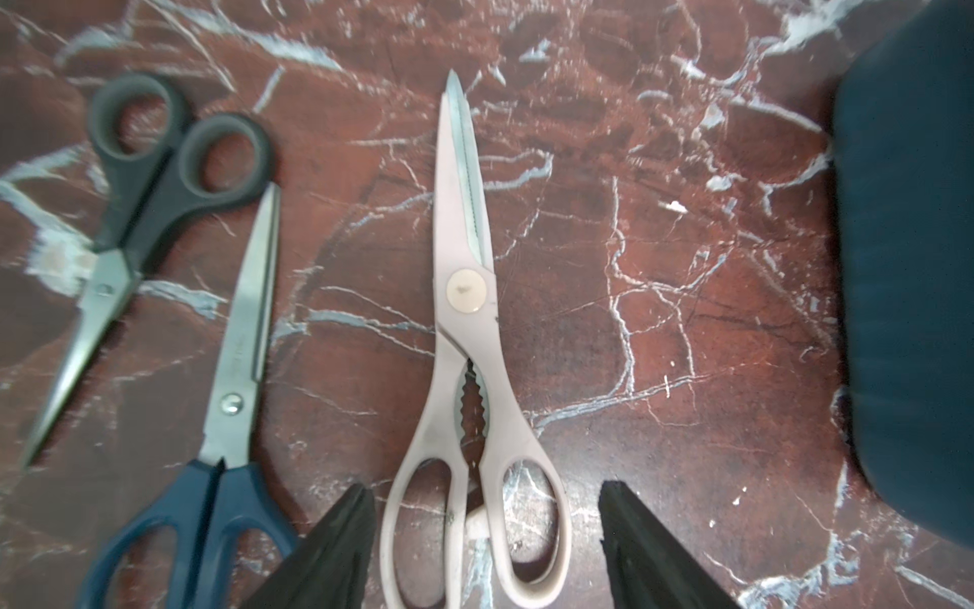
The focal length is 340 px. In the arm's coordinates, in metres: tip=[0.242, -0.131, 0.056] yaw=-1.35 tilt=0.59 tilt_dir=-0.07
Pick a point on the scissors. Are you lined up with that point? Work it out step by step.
Scissors: at (160, 195)
Going straight down, the gripper lands at: (466, 445)
Offset right in the picture ≈ -0.113 m
Offset up in the picture ≈ 0.091 m
Picture right, in the arm's axes = (cos(yaw), sin(yaw)) = (cos(-1.35), sin(-1.35)) = (0.219, -0.976)
Picture up, in the arm's axes = (-sin(yaw), cos(yaw)) = (0.976, 0.219)
Move = offset right * picture right + offset up * picture up = -0.113 * (0.219, -0.976) + 0.091 * (0.976, 0.219) = (0.064, 0.130) m
Target = tip + move = (0.242, -0.131) + (0.064, 0.130) = (0.306, -0.001) m
Distance to move = sqrt(0.064^2 + 0.130^2) = 0.145 m
Lined up (within 0.02 m)? 0.145 >= 0.02, so no
